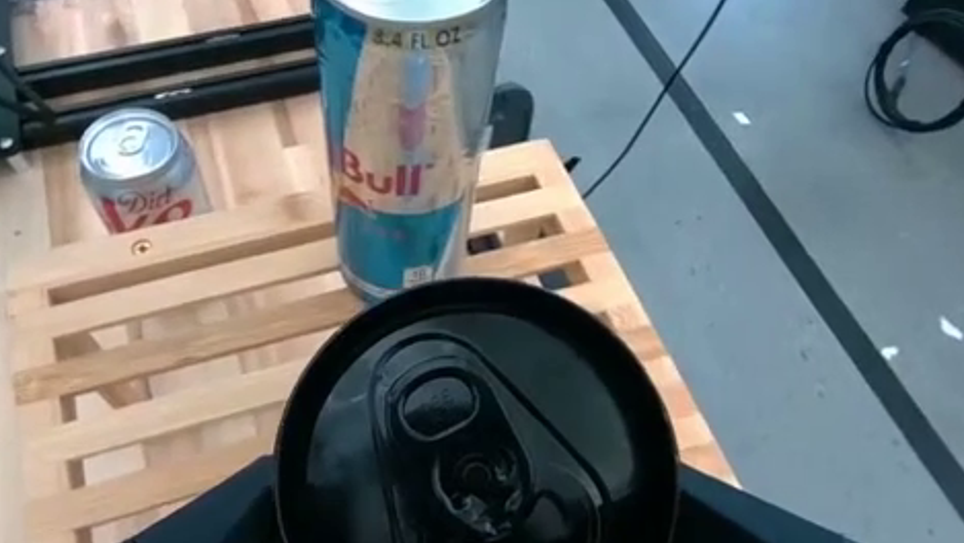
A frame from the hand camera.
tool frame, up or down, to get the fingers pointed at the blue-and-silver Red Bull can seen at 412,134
up
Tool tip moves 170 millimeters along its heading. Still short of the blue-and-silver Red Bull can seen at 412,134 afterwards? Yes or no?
no
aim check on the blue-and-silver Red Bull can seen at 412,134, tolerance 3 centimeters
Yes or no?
no
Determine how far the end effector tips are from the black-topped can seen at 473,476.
13 millimeters
